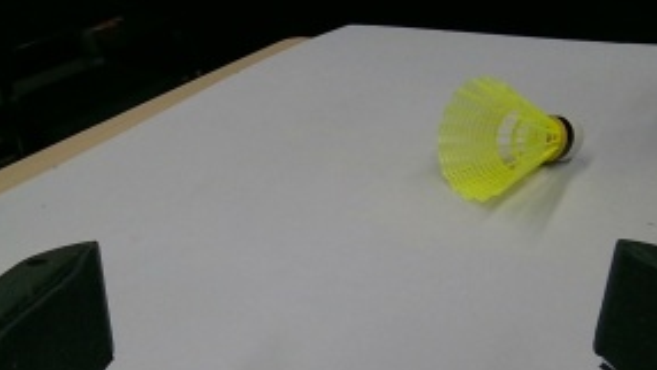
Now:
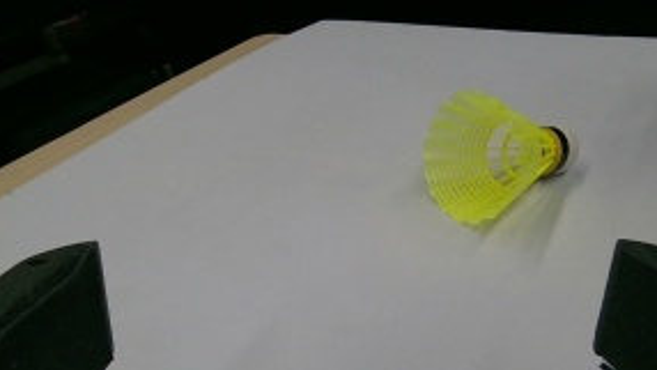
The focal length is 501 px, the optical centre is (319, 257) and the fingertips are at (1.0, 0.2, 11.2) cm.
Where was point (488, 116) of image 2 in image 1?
[498, 103]
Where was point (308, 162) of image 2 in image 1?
[328, 147]
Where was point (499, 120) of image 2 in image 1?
[509, 107]
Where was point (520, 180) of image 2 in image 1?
[526, 163]
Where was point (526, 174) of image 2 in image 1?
[532, 158]
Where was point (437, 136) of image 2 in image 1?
[450, 122]
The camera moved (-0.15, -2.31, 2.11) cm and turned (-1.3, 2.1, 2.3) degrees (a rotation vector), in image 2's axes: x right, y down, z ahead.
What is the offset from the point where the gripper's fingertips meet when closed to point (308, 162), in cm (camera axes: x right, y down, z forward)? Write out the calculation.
Match in image 1: (328, 147)
Lens distortion: small
Corrected for the turn = (328, 147) rotated by (1.3, -2.1, -2.3) degrees = (305, 135)
Disparity in y = 135 - 162 = -27 px
Pixels from centre = 135 - 257 = -122 px
Depth = (focal length * move down - pixels from centre * move ahead) / disparity = (501 * (-2.31) - (-122) * 2.11) / (-27) = (-1157.31 - (-257.42)) / (-27) = -899.89 / (-27) = 33.3 cm
Right of the camera = (x - centre x) * depth / focal length = (308 - 319) * 33.3 / 501 = -0.7 cm
Down from the camera = (y - centre y) * depth / focal length = (162 - 257) * 33.3 / 501 = -6.3 cm
From the fingertips = (right, down, depth) - fingertips = (-0.7, -6.3, 33.3) - (1.0, 0.2, 11.2) = (-1.7, -6.5, 22.1) cm
Between the fingers? no
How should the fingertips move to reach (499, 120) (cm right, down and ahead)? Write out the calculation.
Match in image 1: (509, 107)
Lens distortion: small
Corrected for the turn = (509, 107) rotated by (1.3, -2.1, -2.3) degrees = (483, 89)
Disparity in y = 89 - 120 = -31 px
Pixels from centre = 89 - 257 = -168 px
Depth = (focal length * move down - pixels from centre * move ahead) / disparity = (501 * (-2.31) - (-168) * 2.11) / (-31) = (-1157.31 - (-354.48)) / (-31) = -802.83 / (-31) = 25.9 cm
Right of the camera = (x - centre x) * depth / focal length = (499 - 319) * 25.9 / 501 = 9.3 cm
Down from the camera = (y - centre y) * depth / focal length = (120 - 257) * 25.9 / 501 = -7.1 cm
From the fingertips = (right, down, depth) - fingertips = (9.3, -7.1, 25.9) - (1.0, 0.2, 11.2) = (8.3, -7.3, 14.7) cm
Between the fingers? no
